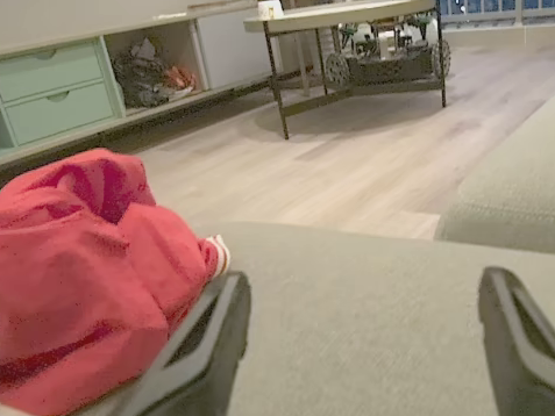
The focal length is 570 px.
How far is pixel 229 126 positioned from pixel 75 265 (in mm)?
2271

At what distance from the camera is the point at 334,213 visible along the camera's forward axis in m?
1.466

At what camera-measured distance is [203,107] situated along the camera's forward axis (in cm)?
303.2

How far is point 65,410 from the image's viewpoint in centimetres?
34.3

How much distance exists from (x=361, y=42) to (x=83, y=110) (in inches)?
53.28

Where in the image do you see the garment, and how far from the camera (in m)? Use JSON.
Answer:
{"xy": [41, 298], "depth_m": 0.340}

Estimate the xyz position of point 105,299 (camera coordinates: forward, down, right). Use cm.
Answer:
(34.9, 5.2, -9.7)

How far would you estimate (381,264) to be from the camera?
44.4 centimetres

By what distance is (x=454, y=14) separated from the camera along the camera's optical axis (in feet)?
11.332

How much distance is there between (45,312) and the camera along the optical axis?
341 mm

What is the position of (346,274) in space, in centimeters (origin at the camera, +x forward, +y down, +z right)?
(43.9, 5.1, 5.3)

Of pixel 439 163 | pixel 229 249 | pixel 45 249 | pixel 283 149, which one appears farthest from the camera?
pixel 283 149

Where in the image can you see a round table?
(343, 22)

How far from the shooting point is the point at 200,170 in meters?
2.048

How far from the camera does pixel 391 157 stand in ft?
5.857

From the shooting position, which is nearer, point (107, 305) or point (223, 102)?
point (107, 305)

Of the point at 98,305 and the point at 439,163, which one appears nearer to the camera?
the point at 98,305

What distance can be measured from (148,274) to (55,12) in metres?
2.222
